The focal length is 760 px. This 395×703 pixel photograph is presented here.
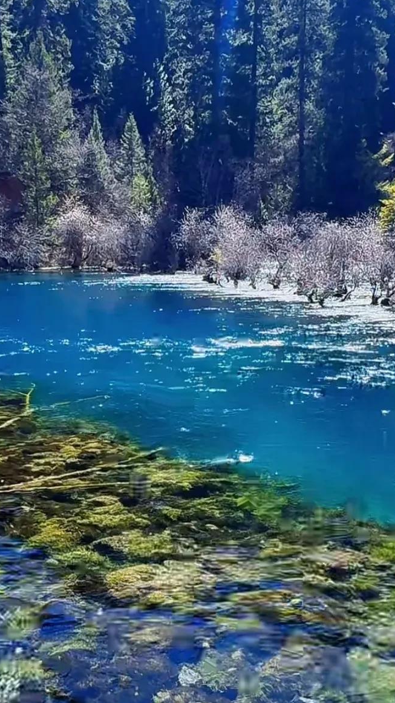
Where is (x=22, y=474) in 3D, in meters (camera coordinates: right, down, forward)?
(-2.42, 1.70, 10.26)

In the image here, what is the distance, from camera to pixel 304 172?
54.7 metres

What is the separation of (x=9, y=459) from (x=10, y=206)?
5047 cm

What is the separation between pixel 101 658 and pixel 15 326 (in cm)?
2101

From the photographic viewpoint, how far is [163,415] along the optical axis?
1389cm

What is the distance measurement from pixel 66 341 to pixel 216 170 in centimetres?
4132

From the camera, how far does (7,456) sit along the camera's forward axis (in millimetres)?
11071

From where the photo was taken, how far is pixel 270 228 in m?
44.3

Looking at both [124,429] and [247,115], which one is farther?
[247,115]

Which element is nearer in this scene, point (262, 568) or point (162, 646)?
point (162, 646)

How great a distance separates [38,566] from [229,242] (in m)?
34.6

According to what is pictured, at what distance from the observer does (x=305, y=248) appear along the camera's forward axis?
37.2m

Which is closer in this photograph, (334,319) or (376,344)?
(376,344)

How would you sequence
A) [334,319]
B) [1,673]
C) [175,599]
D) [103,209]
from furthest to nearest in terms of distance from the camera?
[103,209] > [334,319] > [175,599] > [1,673]

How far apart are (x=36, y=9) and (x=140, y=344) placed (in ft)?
224

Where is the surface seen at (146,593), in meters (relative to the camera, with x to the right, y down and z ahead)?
(-0.47, 2.23, 6.88)

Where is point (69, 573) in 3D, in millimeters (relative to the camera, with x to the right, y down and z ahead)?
(-1261, 2198, 7341)

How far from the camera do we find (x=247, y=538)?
821 centimetres

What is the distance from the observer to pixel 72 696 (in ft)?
17.4

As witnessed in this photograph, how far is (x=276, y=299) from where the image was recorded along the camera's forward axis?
33.4 m

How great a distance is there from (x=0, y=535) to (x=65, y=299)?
1046 inches

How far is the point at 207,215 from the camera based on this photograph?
5709cm

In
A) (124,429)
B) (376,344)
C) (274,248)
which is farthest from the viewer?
(274,248)
